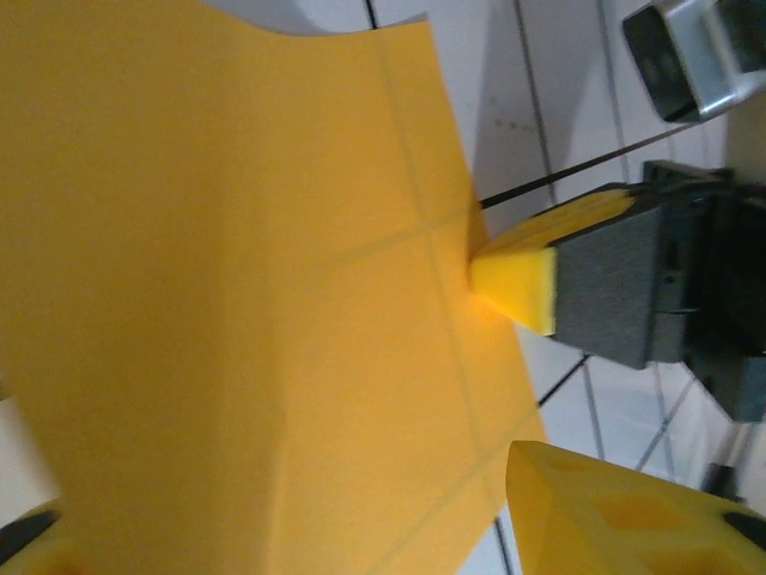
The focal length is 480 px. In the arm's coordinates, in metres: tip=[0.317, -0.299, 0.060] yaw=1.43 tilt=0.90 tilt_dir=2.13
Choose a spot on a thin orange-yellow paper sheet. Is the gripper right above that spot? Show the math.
Thin orange-yellow paper sheet: at (261, 377)
Spot straight below the gripper: (261, 423)
Error right in the image: about 0.000 m
Error up in the image: about 0.013 m
Image right, in the arm's axes = (cos(yaw), sin(yaw)) = (cos(1.43), sin(1.43)) = (0.140, 0.990)
Image up, in the arm's axes = (-sin(yaw), cos(yaw)) = (-0.990, 0.140)
Move = error right * image right + error up * image up = 0.000 * (0.140, 0.990) + 0.013 * (-0.990, 0.140) = (-0.013, 0.002) m
Goal = tip + move = (0.317, -0.299) + (-0.013, 0.002) = (0.304, -0.297) m
Distance to move = sqrt((-0.013)^2 + 0.002^2) = 0.013 m
Lined up (within 0.02 m)? 0.013 < 0.02, so yes
